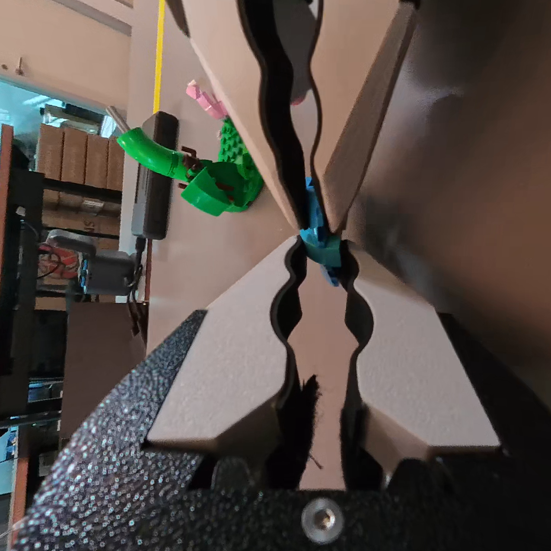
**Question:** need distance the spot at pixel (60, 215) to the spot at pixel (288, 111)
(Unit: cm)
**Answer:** 423.9 centimeters

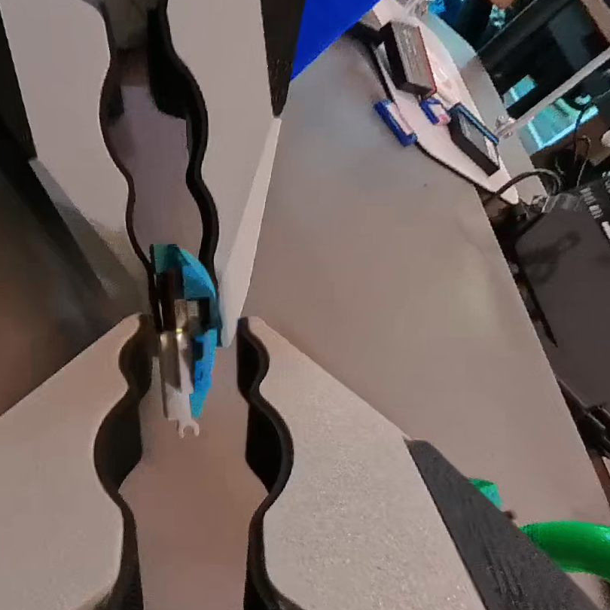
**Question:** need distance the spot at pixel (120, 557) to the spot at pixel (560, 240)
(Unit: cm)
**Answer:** 57.7 centimeters

